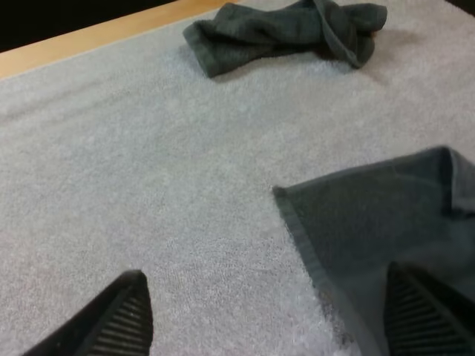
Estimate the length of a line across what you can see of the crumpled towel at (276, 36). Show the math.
Real size ≈ 26.1 cm
Edge pixels: (187, 42), (378, 31)
Size in pixels = √((378 − 187)² + (42 − 31)²) = 191 px
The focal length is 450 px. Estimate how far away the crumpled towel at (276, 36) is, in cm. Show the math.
Distance from the camera = focal length × real size / size in pixels = 450 × 26.1 / 191 = 61.5 cm
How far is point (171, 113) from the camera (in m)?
0.53
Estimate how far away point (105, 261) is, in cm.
40.2
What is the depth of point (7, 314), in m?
0.37
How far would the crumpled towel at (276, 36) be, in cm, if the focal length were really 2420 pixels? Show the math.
Distance from the camera = focal length × real size / size in pixels = 2420 × 26.1 / 191 = 330.7 cm
